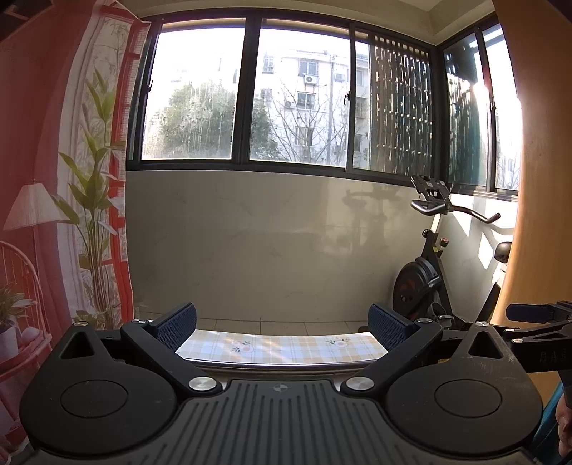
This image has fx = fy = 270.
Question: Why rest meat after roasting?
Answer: To help it keep its juices.

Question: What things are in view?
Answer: There are large windows, curtains, an exercise bike, a checked cloth and a black gripper in view.

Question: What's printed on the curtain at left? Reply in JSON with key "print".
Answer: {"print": "green leafy plants"}

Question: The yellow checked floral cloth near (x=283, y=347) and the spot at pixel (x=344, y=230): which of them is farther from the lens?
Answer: spot at pixel (x=344, y=230)

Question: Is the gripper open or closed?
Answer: It's open.

